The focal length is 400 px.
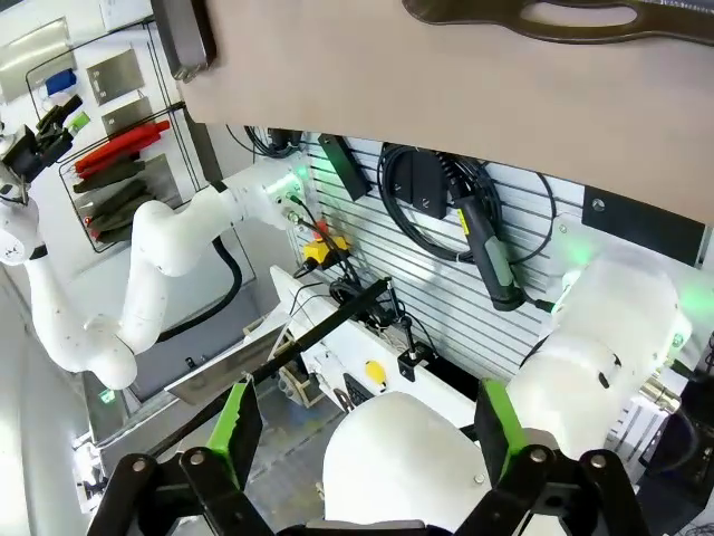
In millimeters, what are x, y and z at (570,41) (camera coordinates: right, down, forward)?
(129, -143, 192)

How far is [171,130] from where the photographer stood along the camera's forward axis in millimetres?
3978

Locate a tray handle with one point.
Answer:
(557, 21)

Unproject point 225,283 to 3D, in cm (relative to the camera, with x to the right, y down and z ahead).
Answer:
(-161.4, 6.9, 470.8)

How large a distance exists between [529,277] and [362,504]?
0.419m

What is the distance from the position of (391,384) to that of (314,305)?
29.7 cm

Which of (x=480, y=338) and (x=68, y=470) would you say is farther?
(x=68, y=470)

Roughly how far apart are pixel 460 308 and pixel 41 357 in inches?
173.28

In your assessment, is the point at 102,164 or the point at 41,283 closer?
the point at 41,283

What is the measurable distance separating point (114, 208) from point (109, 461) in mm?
2669

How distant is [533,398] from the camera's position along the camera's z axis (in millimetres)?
310

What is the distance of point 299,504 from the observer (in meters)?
3.327

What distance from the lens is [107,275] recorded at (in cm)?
403.8

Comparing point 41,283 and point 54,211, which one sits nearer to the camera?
point 41,283

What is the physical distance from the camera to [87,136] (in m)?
3.463

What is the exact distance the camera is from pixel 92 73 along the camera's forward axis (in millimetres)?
3230

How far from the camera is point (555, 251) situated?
490 millimetres

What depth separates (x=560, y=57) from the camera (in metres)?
0.234
